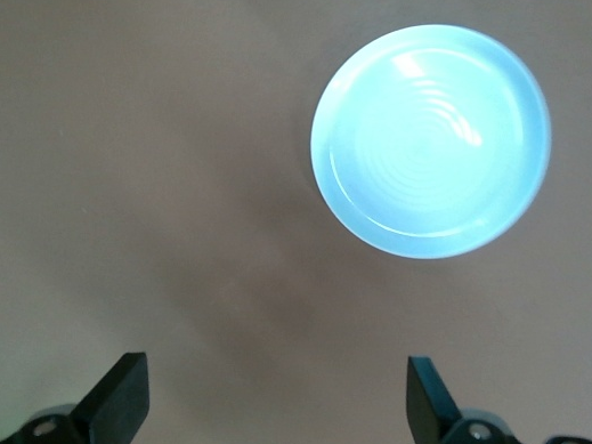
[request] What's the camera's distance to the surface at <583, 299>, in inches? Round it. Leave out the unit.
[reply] 15
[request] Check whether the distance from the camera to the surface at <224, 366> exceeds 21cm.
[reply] Yes
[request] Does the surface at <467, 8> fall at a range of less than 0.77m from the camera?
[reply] Yes
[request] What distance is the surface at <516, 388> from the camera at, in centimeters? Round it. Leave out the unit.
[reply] 40
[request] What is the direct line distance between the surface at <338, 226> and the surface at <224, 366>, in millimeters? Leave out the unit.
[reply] 187
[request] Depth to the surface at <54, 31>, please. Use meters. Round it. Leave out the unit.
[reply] 0.40
